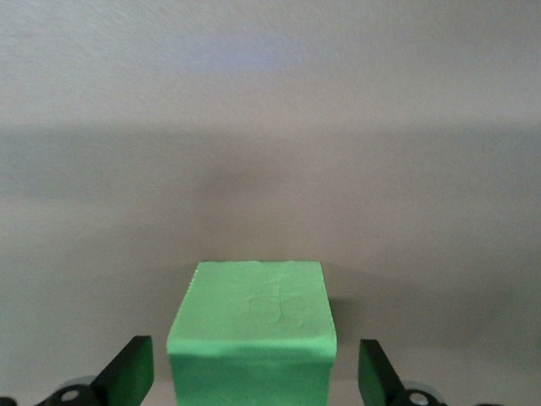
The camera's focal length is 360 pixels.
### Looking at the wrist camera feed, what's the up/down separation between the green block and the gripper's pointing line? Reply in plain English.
The green block is 2.7 centimetres up.

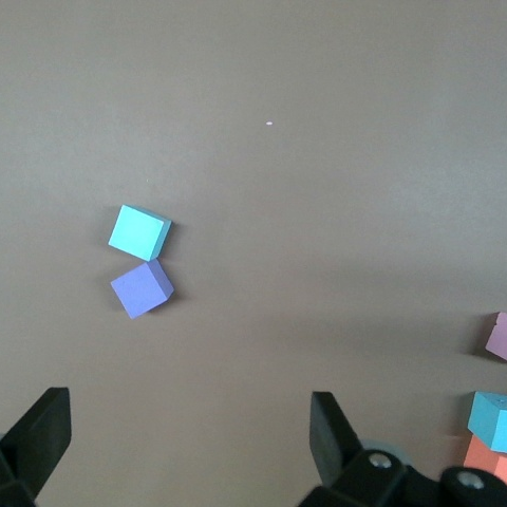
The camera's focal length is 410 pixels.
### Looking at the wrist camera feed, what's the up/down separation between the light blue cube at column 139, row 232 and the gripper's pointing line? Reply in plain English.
The light blue cube at column 139, row 232 is 6.2 centimetres up.

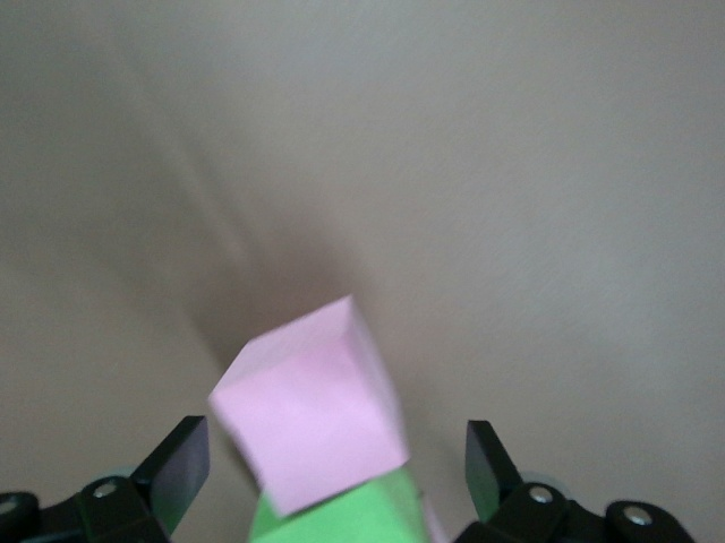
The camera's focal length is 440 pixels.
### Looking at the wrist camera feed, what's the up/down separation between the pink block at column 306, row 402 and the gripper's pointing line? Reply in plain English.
The pink block at column 306, row 402 is 1.6 centimetres up.

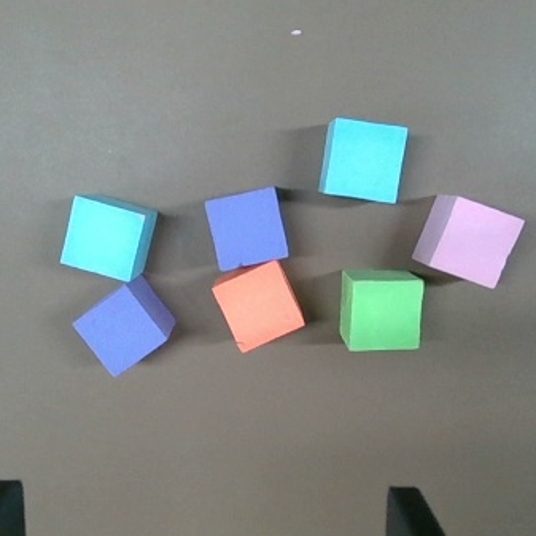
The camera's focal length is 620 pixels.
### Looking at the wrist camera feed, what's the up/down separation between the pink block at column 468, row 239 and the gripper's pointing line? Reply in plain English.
The pink block at column 468, row 239 is 7.0 centimetres up.

